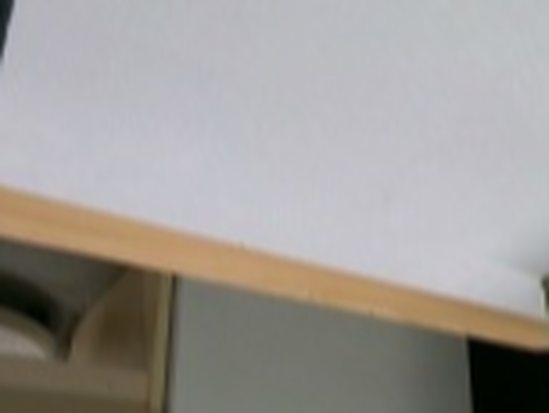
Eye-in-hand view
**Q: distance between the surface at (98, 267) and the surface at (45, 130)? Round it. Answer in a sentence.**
Measured point to point, the surface at (98, 267) and the surface at (45, 130) are 1.50m apart.

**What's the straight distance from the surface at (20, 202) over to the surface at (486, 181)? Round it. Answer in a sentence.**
The straight-line distance between the surface at (20, 202) and the surface at (486, 181) is 0.28m.

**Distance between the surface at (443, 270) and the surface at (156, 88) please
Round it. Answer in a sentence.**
The vector from the surface at (443, 270) to the surface at (156, 88) has a length of 0.27m.

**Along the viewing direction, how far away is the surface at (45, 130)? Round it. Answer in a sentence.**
The scene depth at the surface at (45, 130) is 0.42m.

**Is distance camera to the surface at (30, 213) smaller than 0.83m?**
yes

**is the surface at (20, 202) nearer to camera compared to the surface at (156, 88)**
no

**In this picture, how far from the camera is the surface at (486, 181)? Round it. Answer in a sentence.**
Seen from the camera, the surface at (486, 181) lies at a depth of 0.46m.

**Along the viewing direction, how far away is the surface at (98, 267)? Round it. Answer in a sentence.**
The camera's distance to the surface at (98, 267) comes out to 1.88m.

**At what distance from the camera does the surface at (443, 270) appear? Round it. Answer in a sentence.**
The depth of the surface at (443, 270) is 0.56m.

